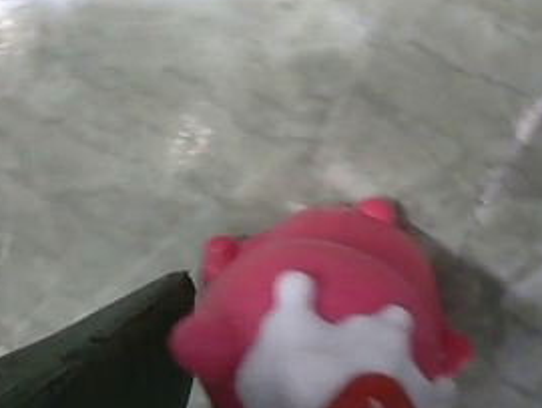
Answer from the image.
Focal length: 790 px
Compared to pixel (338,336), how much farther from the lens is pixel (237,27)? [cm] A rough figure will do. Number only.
4
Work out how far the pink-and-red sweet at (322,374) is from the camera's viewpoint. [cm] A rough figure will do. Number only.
10
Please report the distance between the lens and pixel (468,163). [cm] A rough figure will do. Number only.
14
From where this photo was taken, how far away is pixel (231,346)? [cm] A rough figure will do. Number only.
11
